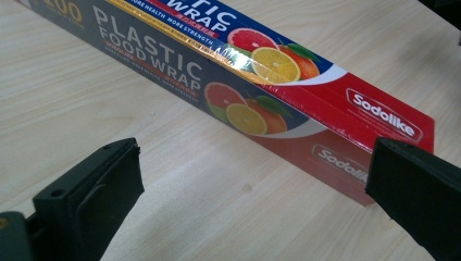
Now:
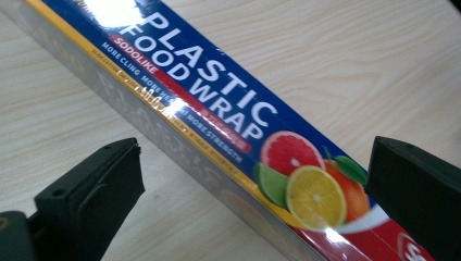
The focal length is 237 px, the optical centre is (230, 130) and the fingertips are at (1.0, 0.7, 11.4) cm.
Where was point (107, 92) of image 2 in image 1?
[102, 33]
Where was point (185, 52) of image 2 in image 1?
out of view
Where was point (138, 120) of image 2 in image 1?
[130, 50]
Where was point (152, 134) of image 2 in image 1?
[142, 60]
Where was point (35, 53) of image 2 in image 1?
[37, 21]
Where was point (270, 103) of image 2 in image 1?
[230, 13]
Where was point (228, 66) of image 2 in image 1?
out of view
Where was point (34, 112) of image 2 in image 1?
[40, 61]
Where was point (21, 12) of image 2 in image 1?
out of view
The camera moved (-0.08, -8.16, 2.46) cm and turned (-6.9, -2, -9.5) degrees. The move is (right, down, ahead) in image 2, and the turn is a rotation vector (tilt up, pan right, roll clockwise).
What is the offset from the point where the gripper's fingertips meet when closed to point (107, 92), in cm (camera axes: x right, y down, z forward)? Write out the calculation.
Match in image 1: (102, 33)
Lens distortion: small
With the camera's turn undone = (102, 33) rotated by (6.9, 2, 9.5) degrees = (126, -21)
Shift in y = -21 - 92 = -113 px
Pixels from centre = -21 - 130 = -151 px
Depth = (focal length * move down - pixels from centre * move ahead) / shift = (237 * (-8.16) - (-151) * 2.46) / (-113) = (-1933.92 - (-371.46)) / (-113) = -1562.46 / (-113) = 13.8 cm
Right of the camera = (x - centre x) * depth / focal length = (107 - 230) * 13.8 / 237 = -7.2 cm
Down from the camera = (y - centre y) * depth / focal length = (92 - 130) * 13.8 / 237 = -2.2 cm
Offset = (right, down, depth) - fingertips = (-7.2, -2.2, 13.8) - (1.0, 0.7, 11.4) = (-8.2, -2.9, 2.4) cm
Between the fingers? no
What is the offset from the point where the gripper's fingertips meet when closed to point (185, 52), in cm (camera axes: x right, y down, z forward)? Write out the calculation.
Match in image 1: out of view, so can't triangulate
Depth ~ 11.9 cm
Right of the camera = (x - centre x) * depth / focal length = (185 - 230) * 11.9 / 237 = -2.3 cm
Down from the camera = (y - centre y) * depth / focal length = (52 - 130) * 11.9 / 237 = -3.9 cm
Offset = (right, down, depth) - fingertips = (-2.3, -3.9, 11.9) - (1.0, 0.7, 11.4) = (-3.3, -4.6, 0.5) cm
Between the fingers? no
